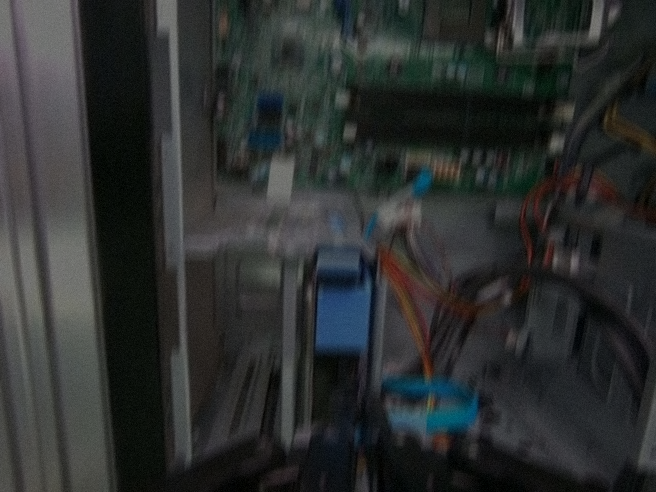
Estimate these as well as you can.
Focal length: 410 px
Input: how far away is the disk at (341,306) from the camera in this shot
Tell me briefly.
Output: Looks like 6.3 inches.
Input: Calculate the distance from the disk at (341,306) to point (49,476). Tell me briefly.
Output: Close to 14.0 inches.
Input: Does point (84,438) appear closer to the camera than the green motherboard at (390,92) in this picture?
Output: no
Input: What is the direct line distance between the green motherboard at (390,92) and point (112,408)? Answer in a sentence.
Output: The distance is about 9.5 inches.
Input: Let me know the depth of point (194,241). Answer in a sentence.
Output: The camera is 6.5 inches from point (194,241).
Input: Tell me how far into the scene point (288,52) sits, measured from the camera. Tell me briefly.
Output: Roughly 10.6 inches.
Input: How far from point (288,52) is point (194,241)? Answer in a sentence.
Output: It comes to 6.7 inches.
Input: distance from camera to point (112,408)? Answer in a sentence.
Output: Point (112,408) sits about 5.8 inches away.
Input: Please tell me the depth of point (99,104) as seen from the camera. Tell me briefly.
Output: Roughly 4.9 inches.
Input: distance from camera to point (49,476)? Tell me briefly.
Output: Around 13.7 inches.
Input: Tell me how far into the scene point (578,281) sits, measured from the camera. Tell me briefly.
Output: About 9.2 inches.
